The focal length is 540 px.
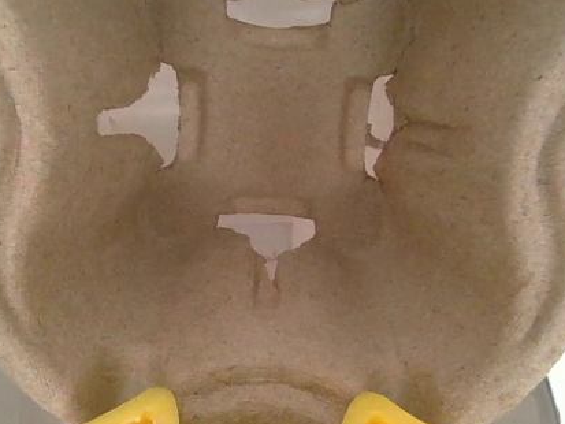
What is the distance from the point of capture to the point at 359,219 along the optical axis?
12.6 cm

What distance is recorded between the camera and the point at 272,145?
125mm

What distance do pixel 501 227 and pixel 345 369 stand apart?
1.38 inches

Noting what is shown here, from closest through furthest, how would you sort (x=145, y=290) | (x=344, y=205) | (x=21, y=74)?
(x=21, y=74)
(x=145, y=290)
(x=344, y=205)

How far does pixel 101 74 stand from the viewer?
0.098 meters

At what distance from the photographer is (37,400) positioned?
0.283ft

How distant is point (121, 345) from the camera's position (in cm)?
9.5

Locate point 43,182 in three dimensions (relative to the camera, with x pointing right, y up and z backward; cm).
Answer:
(-3.8, 0.5, -8.3)

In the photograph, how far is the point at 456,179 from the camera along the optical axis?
9.8 centimetres

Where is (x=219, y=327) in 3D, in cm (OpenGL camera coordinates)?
(-1.2, -2.1, -9.9)

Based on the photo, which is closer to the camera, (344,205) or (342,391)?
(342,391)

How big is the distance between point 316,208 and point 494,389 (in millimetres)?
58

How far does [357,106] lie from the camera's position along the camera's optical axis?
0.405 feet

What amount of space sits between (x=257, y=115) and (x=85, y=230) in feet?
0.153

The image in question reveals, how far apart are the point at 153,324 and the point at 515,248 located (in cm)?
6.5

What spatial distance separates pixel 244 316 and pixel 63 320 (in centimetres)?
3.2

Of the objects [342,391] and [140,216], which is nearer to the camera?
[342,391]

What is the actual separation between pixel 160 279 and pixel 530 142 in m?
0.073

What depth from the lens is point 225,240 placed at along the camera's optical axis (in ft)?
0.405

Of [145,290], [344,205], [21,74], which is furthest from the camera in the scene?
[344,205]

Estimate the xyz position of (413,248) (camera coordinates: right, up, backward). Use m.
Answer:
(0.027, -0.008, -0.112)

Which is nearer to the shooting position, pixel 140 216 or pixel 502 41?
pixel 502 41

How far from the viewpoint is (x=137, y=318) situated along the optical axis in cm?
10.1
